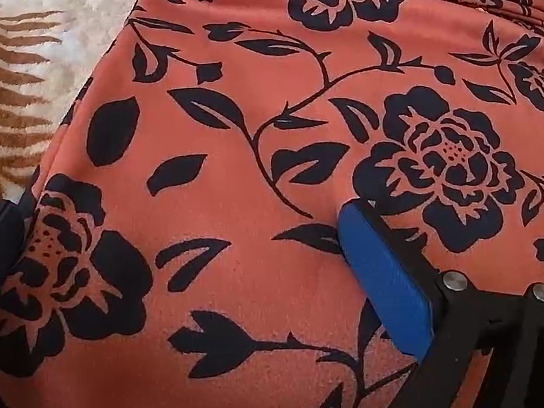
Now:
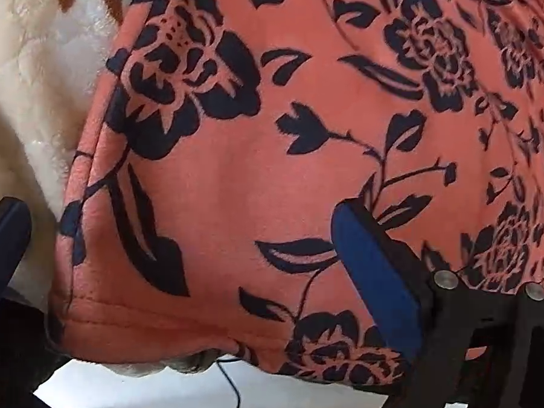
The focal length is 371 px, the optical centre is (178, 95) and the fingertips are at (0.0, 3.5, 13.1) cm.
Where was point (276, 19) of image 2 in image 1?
[182, 203]
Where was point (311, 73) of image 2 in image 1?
[228, 266]
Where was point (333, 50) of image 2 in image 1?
[268, 226]
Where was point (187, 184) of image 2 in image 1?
out of view
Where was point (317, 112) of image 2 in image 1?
[235, 318]
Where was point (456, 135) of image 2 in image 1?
[497, 271]
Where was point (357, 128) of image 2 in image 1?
[306, 328]
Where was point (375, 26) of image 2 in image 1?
[341, 171]
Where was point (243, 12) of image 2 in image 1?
[135, 204]
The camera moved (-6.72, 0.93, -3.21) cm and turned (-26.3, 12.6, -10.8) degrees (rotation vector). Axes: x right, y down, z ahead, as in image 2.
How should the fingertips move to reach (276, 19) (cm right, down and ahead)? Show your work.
Match in image 1: (182, 203)
Lens distortion: small
With the camera's turn undone = (182, 203) rotated by (26.3, -12.6, 10.8) degrees = (95, 21)
Parallax in x = 95 - 276 = -181 px
Pixels from centre = 95 - 178 = -83 px
Depth = (focal length × move right - pixels from centre × move ahead) / parallax = (371 × (-6.72) - (-83) × (-3.21)) / (-181) = (-2493.12 - 266.43) / (-181) = -2759.55 / (-181) = 15.2 cm
Right of the camera ≈ 4.2 cm
Down from the camera ≈ -3.3 cm
Offset = (right, down, depth) - fingertips = (4.2, -3.3, 15.2) - (0.0, 3.5, 13.1) = (4.2, -6.8, 2.1) cm
Would closing now pinch that exact spot? no
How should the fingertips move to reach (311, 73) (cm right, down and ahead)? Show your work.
Match in image 1: (228, 266)
Lens distortion: significant, but it mostly cancels in the depth
With the camera's turn undone = (228, 266) rotated by (26.3, -12.6, 10.8) degrees = (130, 84)
Parallax in x = 130 - 311 = -181 px
Pixels from centre = 130 - 178 = -48 px
Depth = (focal length × move right - pixels from centre × move ahead) / parallax = (371 × (-6.72) - (-48) × (-3.21)) / (-181) = (-2493.12 - 154.08) / (-181) = -2647.2 / (-181) = 14.6 cm
Right of the camera ≈ 5.5 cm
Down from the camera ≈ -0.9 cm
Offset = (right, down, depth) - fingertips = (5.5, -0.9, 14.6) - (0.0, 3.5, 13.1) = (5.5, -4.4, 1.5) cm
Would closing now pinch that exact spot? no
